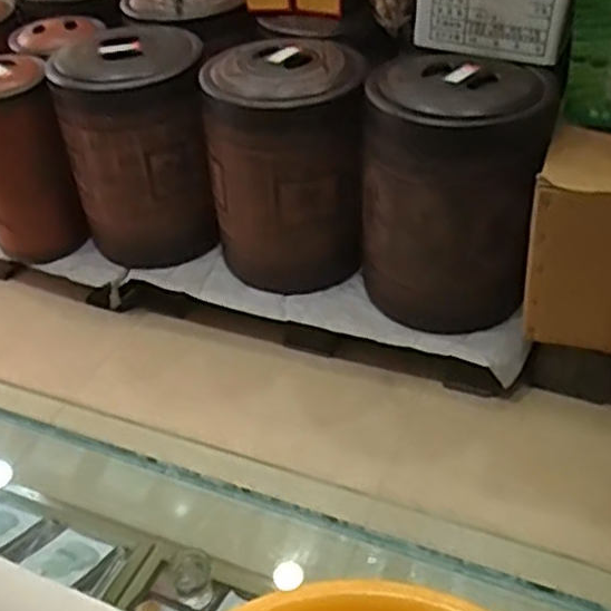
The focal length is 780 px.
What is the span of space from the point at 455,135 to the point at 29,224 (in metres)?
1.290

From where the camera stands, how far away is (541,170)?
59.56 inches

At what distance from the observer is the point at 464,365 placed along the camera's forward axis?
184.2cm

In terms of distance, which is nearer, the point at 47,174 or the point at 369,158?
the point at 369,158

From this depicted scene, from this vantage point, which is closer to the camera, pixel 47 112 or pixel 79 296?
pixel 47 112

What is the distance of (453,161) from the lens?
1.542m

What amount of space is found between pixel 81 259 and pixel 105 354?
0.928ft

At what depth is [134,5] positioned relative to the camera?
2.148 m

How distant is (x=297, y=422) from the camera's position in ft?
6.208

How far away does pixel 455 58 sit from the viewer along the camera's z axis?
5.595ft

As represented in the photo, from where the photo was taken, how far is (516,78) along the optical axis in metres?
1.623

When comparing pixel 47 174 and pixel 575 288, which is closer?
pixel 575 288

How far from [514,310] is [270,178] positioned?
63.7cm

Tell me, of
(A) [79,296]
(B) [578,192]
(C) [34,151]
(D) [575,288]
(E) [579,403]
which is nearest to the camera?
(B) [578,192]

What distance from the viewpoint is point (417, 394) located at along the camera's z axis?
188.7 centimetres

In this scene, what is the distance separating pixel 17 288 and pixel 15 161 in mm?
455

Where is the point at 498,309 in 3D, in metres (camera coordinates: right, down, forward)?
(0.440, 0.009, 1.788)

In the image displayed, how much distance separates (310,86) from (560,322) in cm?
74.5

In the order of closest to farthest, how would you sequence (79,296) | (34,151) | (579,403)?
1. (579,403)
2. (34,151)
3. (79,296)

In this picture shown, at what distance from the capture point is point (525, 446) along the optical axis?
1.741 metres

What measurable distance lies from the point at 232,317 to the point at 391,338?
44.7cm

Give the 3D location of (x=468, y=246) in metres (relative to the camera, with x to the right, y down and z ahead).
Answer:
(0.342, -0.123, 1.651)

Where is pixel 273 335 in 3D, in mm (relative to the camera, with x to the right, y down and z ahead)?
(-84, 78, 2057)
